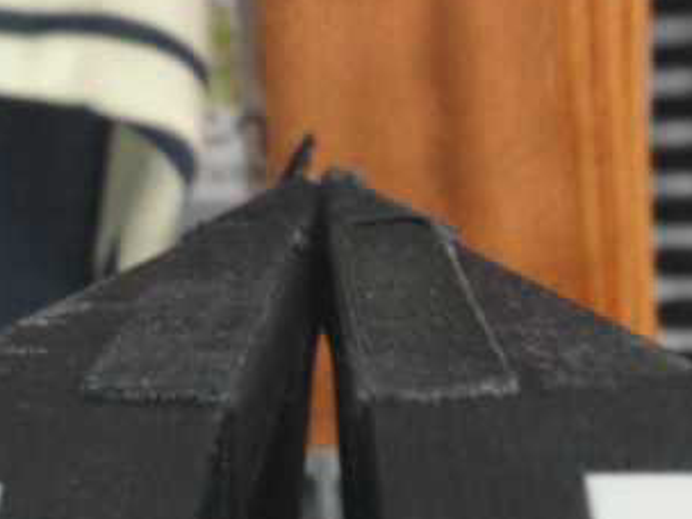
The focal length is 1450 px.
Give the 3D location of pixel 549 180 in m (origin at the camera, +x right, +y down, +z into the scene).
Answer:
(0.042, -0.016, 0.295)

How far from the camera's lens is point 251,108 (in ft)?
1.03

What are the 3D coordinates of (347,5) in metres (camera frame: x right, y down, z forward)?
(0.000, -0.052, 0.294)

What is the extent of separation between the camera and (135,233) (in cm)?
26.5

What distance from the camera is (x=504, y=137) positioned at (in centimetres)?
29.5

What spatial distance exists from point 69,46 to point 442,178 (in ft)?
0.28

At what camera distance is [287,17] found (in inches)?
11.69

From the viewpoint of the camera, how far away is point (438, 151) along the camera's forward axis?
0.30m

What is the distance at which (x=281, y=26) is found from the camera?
29.8 cm

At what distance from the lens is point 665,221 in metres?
0.38

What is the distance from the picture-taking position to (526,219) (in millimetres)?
296

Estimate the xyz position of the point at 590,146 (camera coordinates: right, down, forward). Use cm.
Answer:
(5.0, -2.3, 29.4)

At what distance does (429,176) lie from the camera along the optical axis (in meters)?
0.30
